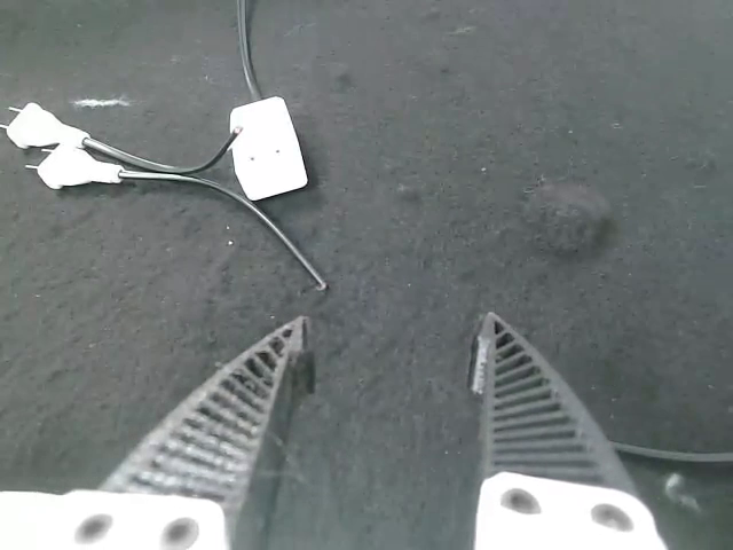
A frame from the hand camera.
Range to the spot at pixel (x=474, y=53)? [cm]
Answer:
27.7 cm
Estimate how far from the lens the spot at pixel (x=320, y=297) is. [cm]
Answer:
21.6 cm
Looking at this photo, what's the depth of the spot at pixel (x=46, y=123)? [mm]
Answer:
282 mm
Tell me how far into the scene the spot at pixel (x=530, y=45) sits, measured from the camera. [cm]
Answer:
27.4 cm
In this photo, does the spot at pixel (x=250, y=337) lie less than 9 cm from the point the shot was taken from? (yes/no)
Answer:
no
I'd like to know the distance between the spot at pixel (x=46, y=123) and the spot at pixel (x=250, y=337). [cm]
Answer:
17.9 cm
